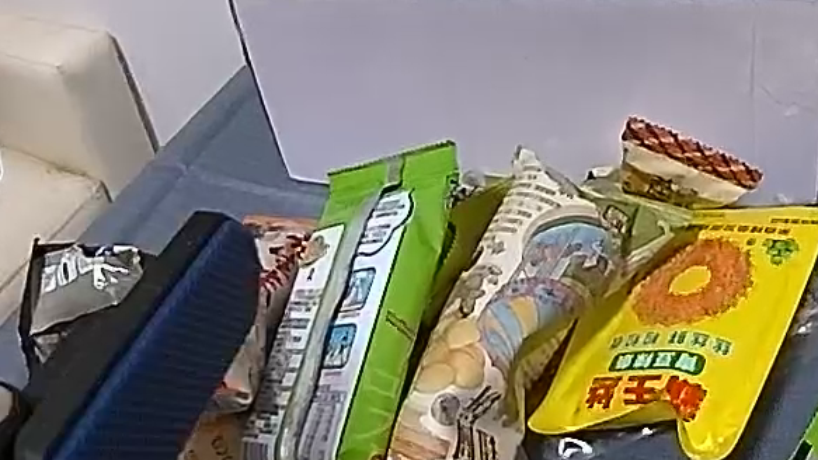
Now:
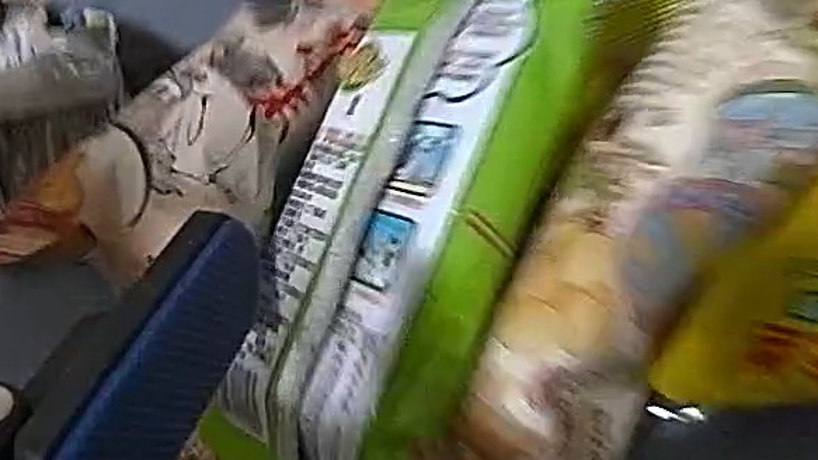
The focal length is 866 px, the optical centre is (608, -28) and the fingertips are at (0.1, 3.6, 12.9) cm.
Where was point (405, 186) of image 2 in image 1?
[347, 308]
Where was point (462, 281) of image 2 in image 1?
[386, 354]
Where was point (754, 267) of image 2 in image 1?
[588, 346]
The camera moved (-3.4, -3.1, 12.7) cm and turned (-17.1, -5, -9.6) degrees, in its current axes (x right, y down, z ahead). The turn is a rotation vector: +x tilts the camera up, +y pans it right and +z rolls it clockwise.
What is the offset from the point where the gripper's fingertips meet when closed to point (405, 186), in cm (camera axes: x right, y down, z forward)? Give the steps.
Match in image 1: (347, 308)
Lens distortion: too large to triangulate
Estimated depth ≈ 17.9 cm
Right of the camera ≈ -4.4 cm
Down from the camera ≈ 4.6 cm
Offset = (right, down, depth) - fingertips = (-4.4, 4.6, 17.9) - (0.1, 3.6, 12.9) = (-4.5, 1.0, 5.0) cm
Between the fingers? no
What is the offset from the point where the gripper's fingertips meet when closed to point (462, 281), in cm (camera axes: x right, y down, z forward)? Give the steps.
Match in image 1: (386, 354)
Lens distortion: too large to triangulate
Estimated depth ≈ 16.9 cm
Right of the camera ≈ -3.0 cm
Down from the camera ≈ 6.4 cm
Offset = (right, down, depth) - fingertips = (-3.0, 6.4, 16.9) - (0.1, 3.6, 12.9) = (-3.1, 2.8, 4.0) cm
Between the fingers? no
